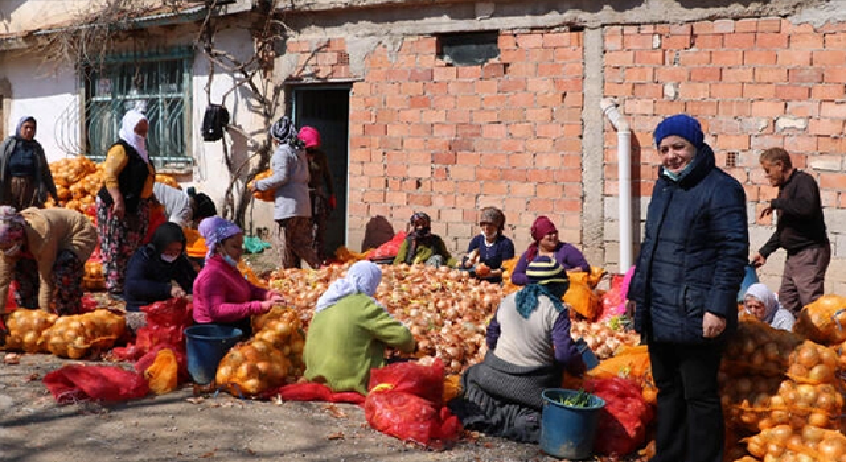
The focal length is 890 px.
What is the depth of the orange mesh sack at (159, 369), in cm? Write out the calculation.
Endpoints: (162, 348), (161, 394)
Real size ≈ 29.3 cm
Apparent size = sqrt((162 - 161)^2 + (394 - 348)^2) = 46 px
Depth = focal length * real size / apparent size = 890 * 29.3 / 46 = 566.9 cm
